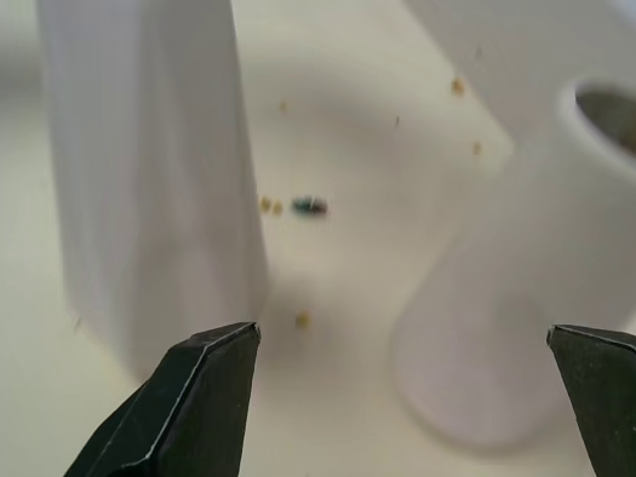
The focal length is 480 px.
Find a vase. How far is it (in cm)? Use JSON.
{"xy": [584, 224], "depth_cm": 15.1}
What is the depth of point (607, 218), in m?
0.146
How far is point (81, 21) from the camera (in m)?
0.115
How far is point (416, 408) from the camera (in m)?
0.225
